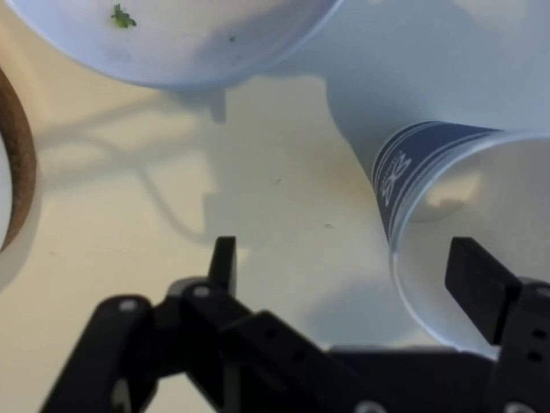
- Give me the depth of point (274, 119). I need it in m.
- 0.246 m
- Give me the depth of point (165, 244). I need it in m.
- 0.276 m
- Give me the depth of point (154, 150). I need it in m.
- 0.254 m
